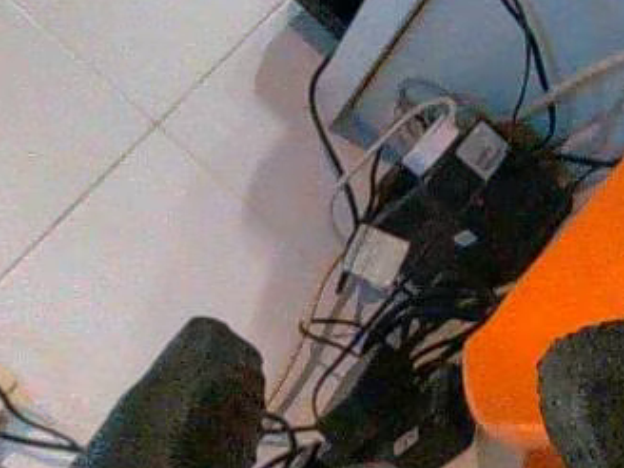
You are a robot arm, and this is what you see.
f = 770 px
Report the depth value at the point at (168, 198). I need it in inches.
The point at (168, 198) sits about 31.1 in away.
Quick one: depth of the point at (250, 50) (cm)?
84.7 cm.
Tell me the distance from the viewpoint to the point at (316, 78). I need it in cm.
Estimated at 79.5 cm.
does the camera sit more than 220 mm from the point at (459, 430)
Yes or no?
Yes
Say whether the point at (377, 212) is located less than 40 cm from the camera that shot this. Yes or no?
No
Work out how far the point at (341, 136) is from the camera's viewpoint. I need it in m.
Somewhere near 0.845 m.
